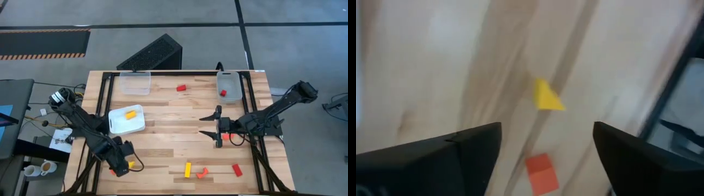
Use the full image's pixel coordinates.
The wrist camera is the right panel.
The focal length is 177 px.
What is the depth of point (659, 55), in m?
0.221
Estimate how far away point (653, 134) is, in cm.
24.6
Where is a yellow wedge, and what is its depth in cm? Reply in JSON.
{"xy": [547, 96], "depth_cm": 17.6}
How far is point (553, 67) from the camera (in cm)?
20.1
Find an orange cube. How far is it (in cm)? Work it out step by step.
Pixel: (541, 173)
Edge pixels: (528, 177), (554, 170)
Size in the image = √((554 − 528)² + (177 − 170)²) = 27 px
Physical size ≈ 3.0 cm
Depth = focal length × physical size ÷ size in the image = 177 × 3.0 ÷ 27 = 19.7 cm
